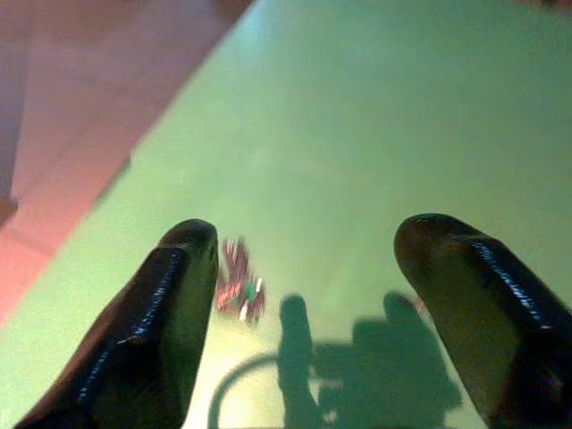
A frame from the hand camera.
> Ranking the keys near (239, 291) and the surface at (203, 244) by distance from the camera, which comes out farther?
The keys near (239, 291)
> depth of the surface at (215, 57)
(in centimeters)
~32.4 centimeters
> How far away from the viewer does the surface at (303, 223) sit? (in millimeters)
~239 millimeters
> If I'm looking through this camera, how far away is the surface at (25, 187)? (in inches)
~35.1 inches
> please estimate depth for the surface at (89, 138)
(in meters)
~0.955 meters
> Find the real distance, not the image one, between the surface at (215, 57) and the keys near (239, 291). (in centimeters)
~21.9 centimeters
